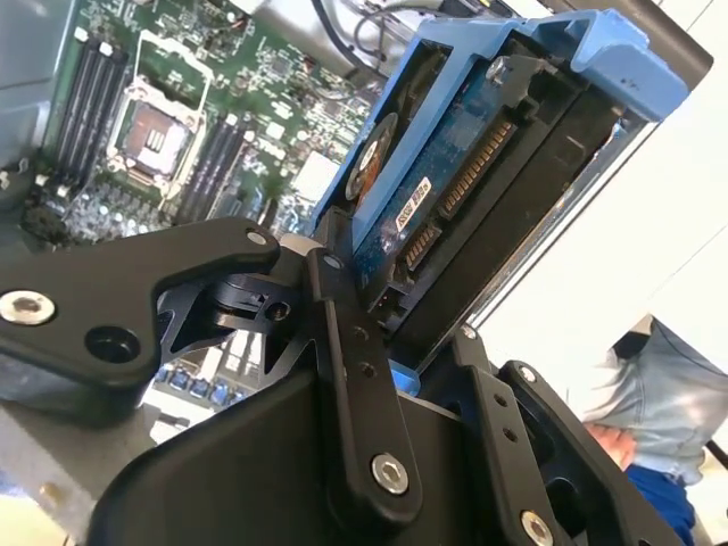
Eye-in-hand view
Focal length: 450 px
Give me the range from the camera to point 412,287. Measure in meters. Point 412,287 sits about 0.113 m away.
Tell me the distance from the viewpoint to point 396,280. Measure in meters. Estimated at 0.112 m.
Quick one: point 672,284 nearer the lens than point 445,102? Answer yes or no. no
How far away does point 263,123 sit from the point where this was shot? Measure in meters. Its depth is about 0.434 m.
